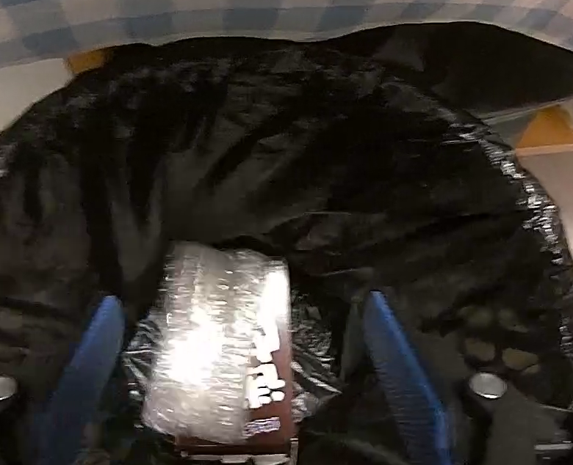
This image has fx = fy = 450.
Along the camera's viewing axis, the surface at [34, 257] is nineteen centimetres out.
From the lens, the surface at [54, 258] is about twenty centimetres away.
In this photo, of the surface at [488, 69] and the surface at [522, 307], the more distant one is the surface at [488, 69].
